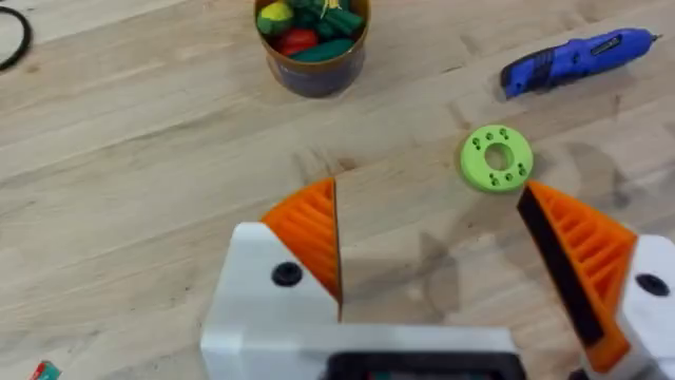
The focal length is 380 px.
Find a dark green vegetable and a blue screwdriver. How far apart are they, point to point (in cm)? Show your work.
Dark green vegetable: at (324, 49), depth ≈ 48.7 cm
Blue screwdriver: at (575, 61), depth ≈ 50.8 cm
Offset across the image ≈ 33.2 cm
Depth offset = 50.8 - 48.7 = 2.1 cm
Straight-line distance = sqrt(offset across the image^2 + depth offset^2) = sqrt(33.2^2 + 2.1^2) = 33.3 cm
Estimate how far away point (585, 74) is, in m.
0.518
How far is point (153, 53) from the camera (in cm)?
55.1
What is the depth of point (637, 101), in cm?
54.0
